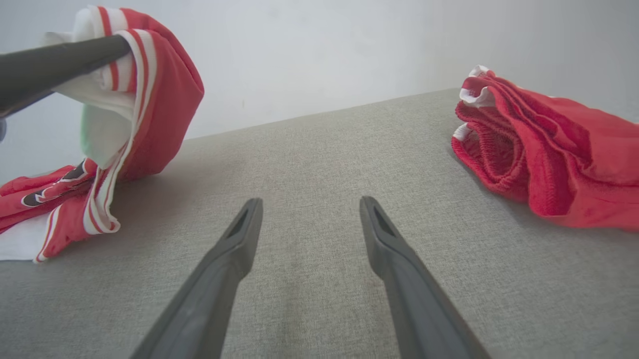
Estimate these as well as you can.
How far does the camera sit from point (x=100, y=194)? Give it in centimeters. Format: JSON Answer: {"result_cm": 18.8}
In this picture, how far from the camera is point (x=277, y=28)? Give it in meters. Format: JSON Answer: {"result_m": 0.472}
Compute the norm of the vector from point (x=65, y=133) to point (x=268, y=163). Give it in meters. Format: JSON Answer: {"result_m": 0.617}
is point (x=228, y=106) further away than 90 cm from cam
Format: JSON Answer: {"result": false}
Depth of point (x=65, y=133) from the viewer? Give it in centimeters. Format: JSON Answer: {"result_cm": 54.7}
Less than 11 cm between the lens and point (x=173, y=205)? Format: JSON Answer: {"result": false}
